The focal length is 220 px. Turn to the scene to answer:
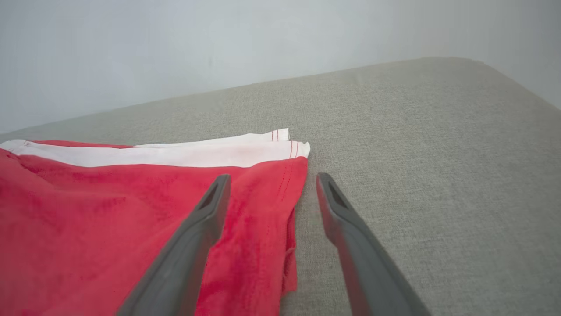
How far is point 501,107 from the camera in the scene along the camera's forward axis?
210mm

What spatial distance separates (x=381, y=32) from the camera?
41.5 cm

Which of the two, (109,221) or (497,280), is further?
(109,221)

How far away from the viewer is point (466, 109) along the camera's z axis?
21.5 cm

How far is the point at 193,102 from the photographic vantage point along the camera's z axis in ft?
1.080

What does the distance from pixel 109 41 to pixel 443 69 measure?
0.612m

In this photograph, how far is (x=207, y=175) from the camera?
19.2cm

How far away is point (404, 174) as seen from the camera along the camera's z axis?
0.172 metres

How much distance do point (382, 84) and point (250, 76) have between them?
31.0 cm

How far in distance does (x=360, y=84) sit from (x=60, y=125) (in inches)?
20.26

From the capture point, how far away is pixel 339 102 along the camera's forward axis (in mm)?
256

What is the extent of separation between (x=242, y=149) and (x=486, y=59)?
57.6cm

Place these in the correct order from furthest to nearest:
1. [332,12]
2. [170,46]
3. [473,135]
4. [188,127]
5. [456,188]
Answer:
1. [170,46]
2. [332,12]
3. [188,127]
4. [473,135]
5. [456,188]

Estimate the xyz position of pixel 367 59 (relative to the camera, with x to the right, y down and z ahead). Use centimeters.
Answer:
(18.2, -24.3, 45.1)

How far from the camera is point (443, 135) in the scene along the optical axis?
0.638 feet

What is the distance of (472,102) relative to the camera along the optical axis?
22.3cm

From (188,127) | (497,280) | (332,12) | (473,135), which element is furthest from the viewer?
(332,12)

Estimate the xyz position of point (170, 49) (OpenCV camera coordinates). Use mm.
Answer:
(-236, -262, 441)

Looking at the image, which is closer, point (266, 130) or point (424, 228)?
point (424, 228)

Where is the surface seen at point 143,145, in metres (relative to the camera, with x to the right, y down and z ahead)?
(-0.164, -0.033, 0.250)

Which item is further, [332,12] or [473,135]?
[332,12]

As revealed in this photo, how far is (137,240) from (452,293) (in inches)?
8.40

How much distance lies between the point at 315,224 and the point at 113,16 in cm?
54.9
